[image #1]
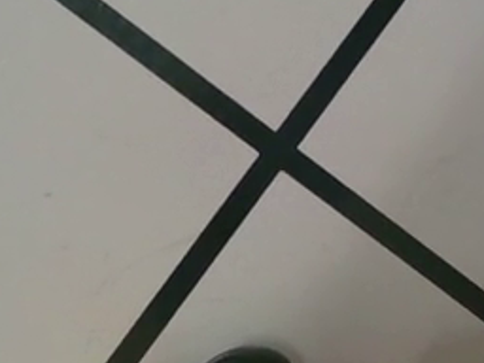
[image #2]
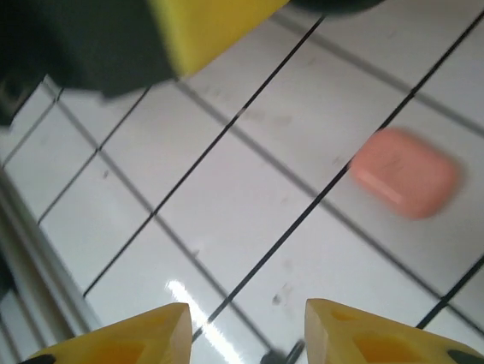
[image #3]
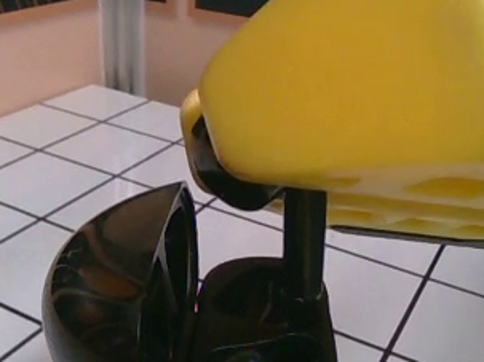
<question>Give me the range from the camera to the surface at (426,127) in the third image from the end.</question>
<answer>approximately 0.114 meters</answer>
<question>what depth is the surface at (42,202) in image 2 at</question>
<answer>approximately 0.344 meters</answer>
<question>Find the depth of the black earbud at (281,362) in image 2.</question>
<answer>approximately 0.223 meters</answer>
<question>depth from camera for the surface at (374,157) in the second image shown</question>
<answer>approximately 0.220 meters</answer>
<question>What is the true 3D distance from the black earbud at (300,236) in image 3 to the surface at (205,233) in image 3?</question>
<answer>approximately 0.438 meters</answer>
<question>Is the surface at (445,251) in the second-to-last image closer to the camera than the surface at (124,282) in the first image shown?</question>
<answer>no</answer>
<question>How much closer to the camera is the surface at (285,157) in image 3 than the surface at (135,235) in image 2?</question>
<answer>0.221 meters</answer>
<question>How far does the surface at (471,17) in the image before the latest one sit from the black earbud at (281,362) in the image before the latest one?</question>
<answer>approximately 0.275 meters</answer>
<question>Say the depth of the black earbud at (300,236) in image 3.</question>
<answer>approximately 0.087 meters</answer>
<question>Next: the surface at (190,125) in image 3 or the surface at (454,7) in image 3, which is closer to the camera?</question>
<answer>the surface at (454,7) in image 3</answer>
